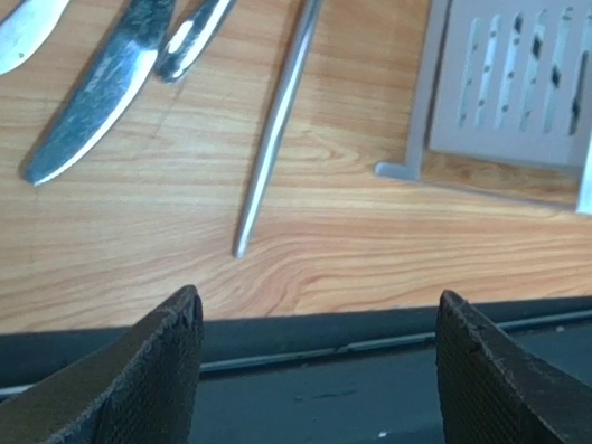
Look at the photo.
distance camera to point (290, 270) ... 359 millimeters
further back: point (296, 434) or point (528, 32) ... point (296, 434)
distance from camera to the metal fork @ (302, 20) ... 335 millimeters
the caddy @ (510, 73) depth ... 311 millimeters
